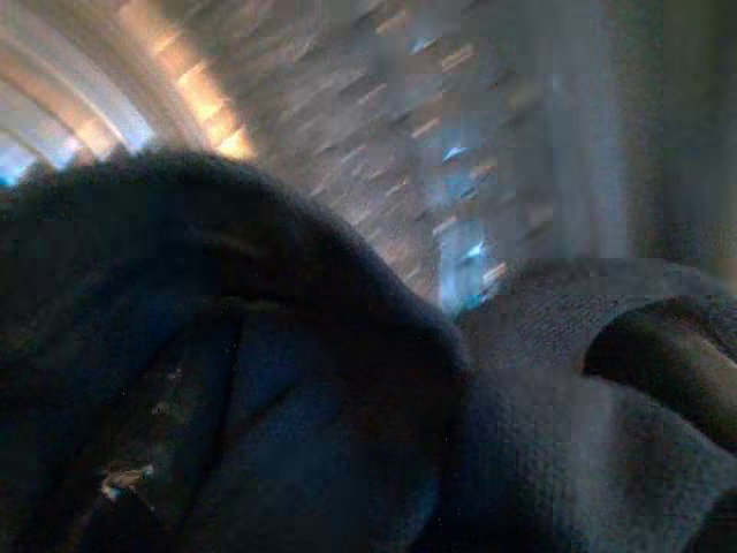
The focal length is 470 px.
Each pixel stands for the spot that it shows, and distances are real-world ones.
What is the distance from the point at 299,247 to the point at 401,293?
0.70 inches

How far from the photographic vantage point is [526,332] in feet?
0.23

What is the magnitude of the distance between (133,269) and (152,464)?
2.9cm

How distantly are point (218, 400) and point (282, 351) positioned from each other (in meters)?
0.01

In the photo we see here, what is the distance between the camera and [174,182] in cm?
6.7

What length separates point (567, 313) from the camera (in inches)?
2.87

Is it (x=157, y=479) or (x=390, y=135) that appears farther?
(x=390, y=135)

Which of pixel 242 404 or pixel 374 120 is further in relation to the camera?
pixel 374 120

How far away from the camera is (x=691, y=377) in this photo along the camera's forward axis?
66 millimetres

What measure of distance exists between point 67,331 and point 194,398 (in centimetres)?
2.2

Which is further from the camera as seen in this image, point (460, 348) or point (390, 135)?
point (390, 135)

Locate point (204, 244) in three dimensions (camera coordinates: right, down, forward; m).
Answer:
(-0.028, -0.005, 0.078)

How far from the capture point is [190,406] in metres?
0.07

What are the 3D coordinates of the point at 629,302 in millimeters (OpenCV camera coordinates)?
(41, 4, 74)

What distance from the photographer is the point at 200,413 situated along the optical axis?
0.225ft

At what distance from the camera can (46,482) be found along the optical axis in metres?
0.07

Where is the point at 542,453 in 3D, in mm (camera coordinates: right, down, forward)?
(19, 20, 52)

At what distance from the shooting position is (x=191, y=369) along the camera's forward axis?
0.236 feet

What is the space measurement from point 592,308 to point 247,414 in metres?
0.06

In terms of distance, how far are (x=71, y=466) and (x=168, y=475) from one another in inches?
0.66

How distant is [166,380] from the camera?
7.1 centimetres
